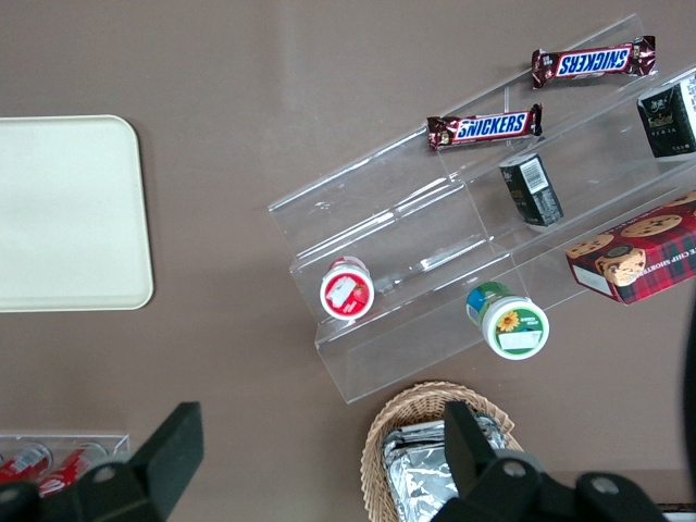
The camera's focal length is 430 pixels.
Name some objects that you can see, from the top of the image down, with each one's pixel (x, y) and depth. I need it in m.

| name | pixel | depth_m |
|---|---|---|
| Snickers chocolate bar | [444, 132] | 0.505 |
| small black box | [530, 187] | 0.428 |
| clear plastic organizer | [429, 227] | 0.561 |
| white round container | [347, 293] | 0.407 |
| white round container | [516, 327] | 0.352 |
| wicker basket | [422, 402] | 0.587 |
| silver foil package | [418, 471] | 0.527 |

